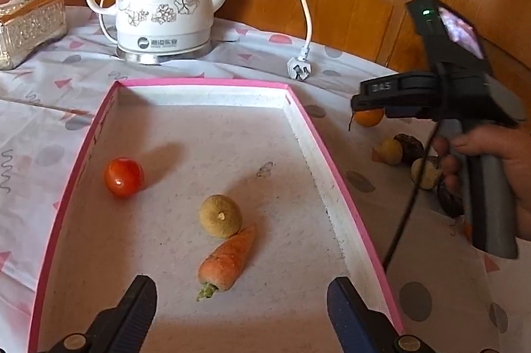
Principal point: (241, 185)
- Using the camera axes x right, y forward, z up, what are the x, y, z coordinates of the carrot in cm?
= (-0.7, 16.6, -3.5)
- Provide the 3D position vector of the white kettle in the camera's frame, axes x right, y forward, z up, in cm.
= (-10.0, 33.3, 25.8)
